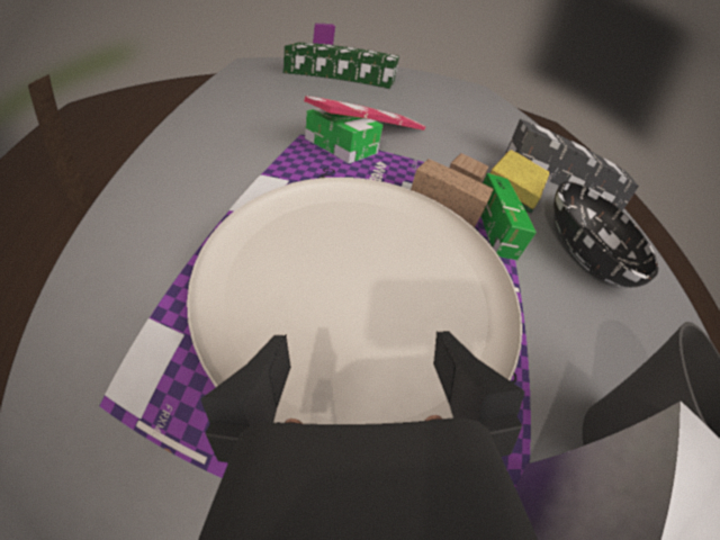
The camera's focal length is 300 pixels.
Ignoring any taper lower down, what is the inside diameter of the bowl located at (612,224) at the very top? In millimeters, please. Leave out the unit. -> 154
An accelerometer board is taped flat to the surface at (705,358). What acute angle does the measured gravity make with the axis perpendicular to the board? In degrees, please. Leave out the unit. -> 83
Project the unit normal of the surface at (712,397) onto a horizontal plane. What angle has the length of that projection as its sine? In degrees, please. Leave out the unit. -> 83
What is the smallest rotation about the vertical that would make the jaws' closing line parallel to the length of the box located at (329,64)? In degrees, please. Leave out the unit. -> 14
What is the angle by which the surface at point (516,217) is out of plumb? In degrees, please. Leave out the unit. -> 90
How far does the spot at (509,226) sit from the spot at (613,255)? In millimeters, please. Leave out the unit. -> 215
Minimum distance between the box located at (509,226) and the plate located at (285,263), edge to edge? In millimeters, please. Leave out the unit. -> 14
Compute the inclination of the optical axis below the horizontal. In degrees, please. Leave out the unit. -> 48
